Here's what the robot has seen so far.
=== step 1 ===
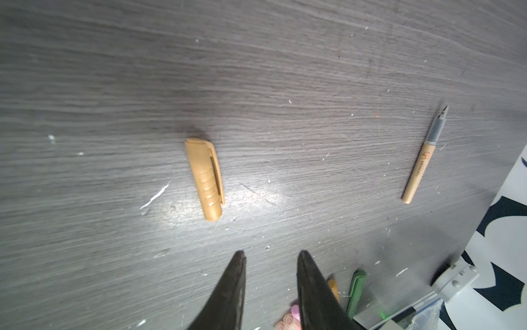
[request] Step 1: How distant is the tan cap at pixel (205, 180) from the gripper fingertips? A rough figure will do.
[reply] 6 cm
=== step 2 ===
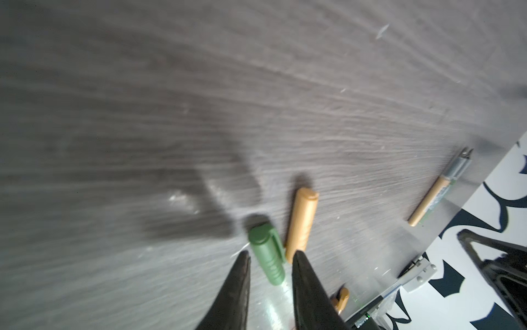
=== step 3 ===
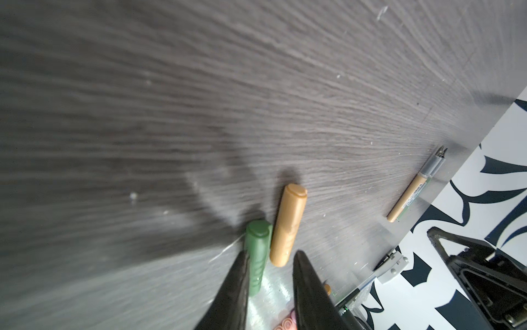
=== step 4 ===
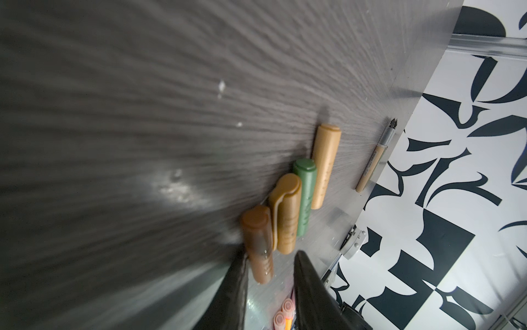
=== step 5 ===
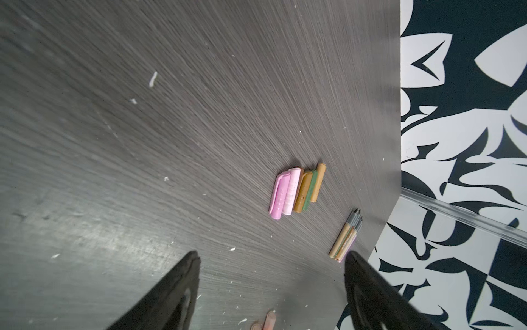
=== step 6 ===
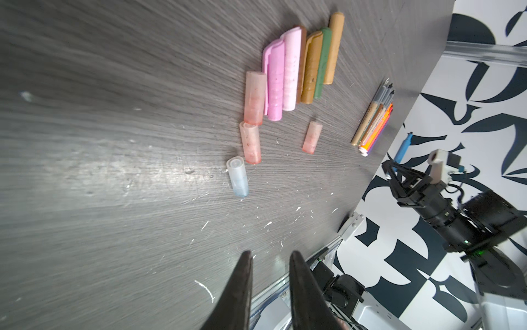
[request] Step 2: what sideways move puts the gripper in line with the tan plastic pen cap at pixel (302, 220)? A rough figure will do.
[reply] right 2 cm
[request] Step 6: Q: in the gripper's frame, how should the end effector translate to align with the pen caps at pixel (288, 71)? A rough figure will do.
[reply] right 2 cm, then up 8 cm
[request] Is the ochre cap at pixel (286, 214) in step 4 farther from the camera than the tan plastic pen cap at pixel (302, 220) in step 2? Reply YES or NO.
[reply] NO
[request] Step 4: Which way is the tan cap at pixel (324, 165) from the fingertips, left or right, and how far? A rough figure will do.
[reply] right 3 cm
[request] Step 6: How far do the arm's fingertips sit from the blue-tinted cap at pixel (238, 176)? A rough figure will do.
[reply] 8 cm
